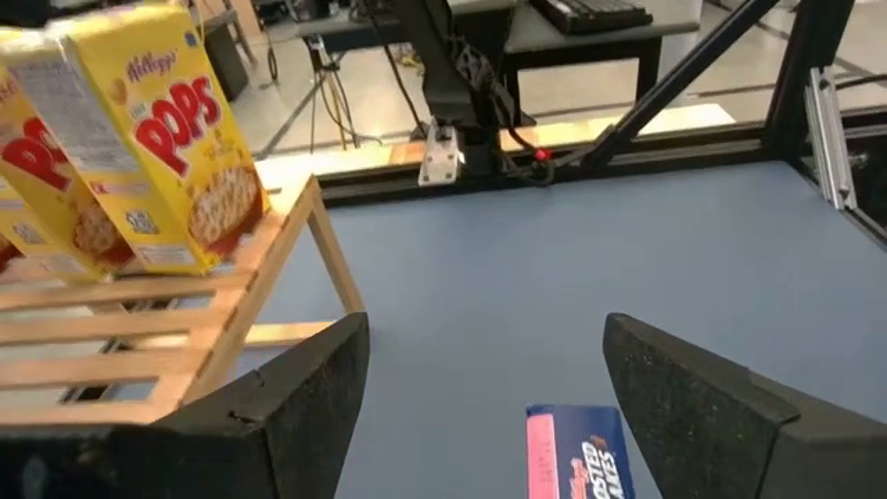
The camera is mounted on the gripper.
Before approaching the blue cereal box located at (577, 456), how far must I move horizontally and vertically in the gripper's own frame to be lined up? 1.6 inches right and 3.2 inches down
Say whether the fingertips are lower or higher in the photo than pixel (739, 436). higher
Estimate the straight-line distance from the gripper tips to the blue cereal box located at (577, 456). 4.0 inches
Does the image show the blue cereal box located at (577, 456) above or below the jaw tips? below
